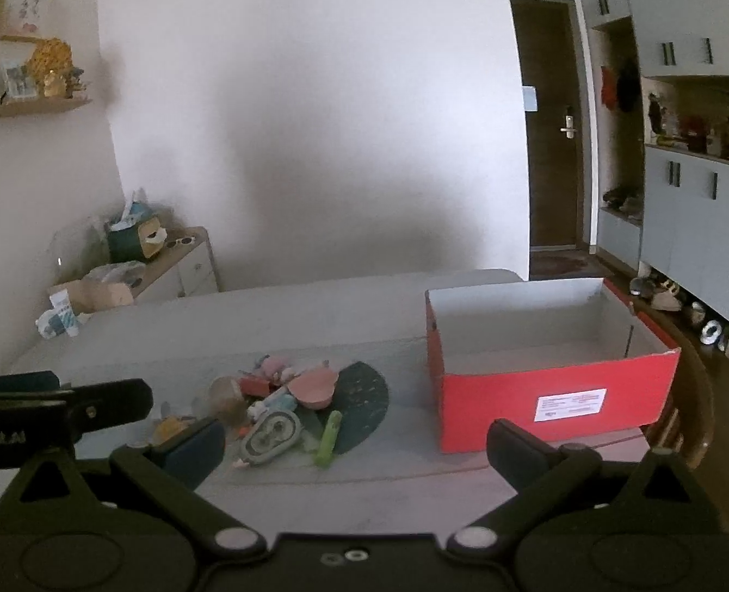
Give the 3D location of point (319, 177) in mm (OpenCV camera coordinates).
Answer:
(-162, -436, 1434)

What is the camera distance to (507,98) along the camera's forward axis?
130.0 centimetres

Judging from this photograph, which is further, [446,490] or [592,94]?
[592,94]

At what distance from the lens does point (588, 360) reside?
1.683 ft

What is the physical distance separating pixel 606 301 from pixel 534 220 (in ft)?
9.095

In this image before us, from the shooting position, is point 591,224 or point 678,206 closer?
point 678,206

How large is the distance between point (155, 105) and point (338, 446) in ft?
4.876

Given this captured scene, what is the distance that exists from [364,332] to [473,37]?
1.207m

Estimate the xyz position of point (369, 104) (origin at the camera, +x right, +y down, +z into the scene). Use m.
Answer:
(0.020, -0.684, 1.326)

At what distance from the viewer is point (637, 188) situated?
248.7cm

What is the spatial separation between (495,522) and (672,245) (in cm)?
262.2

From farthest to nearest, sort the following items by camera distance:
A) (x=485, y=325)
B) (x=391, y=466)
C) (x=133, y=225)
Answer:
(x=133, y=225), (x=485, y=325), (x=391, y=466)

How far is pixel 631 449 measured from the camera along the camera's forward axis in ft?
1.158

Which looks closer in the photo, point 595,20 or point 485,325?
point 485,325

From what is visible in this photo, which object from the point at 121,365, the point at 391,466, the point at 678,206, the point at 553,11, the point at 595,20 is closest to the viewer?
the point at 391,466

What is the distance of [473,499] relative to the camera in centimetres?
34.1

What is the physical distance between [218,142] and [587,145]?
268.6 cm

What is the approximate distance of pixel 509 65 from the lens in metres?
1.250

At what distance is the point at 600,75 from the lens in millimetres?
2354

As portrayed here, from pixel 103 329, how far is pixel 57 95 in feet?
2.582

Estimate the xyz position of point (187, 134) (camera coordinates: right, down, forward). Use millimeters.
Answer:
(-669, -629, 1356)

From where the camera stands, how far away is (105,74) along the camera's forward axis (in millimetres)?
1225

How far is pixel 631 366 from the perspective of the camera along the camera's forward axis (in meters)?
0.338
